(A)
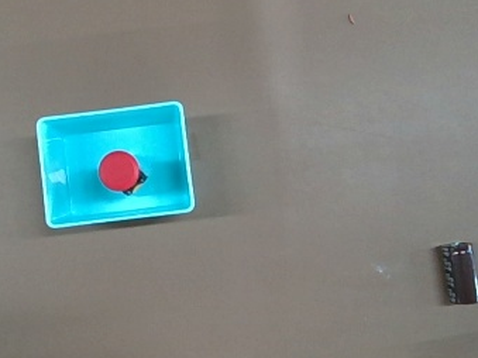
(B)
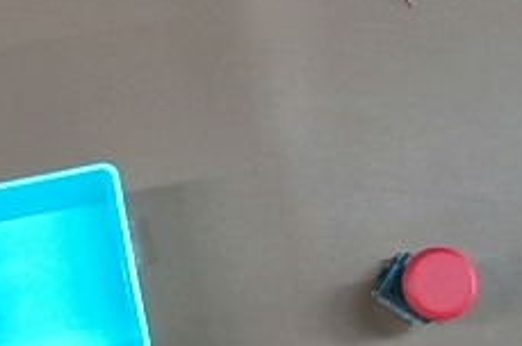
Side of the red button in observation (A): left.
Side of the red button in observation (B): right.
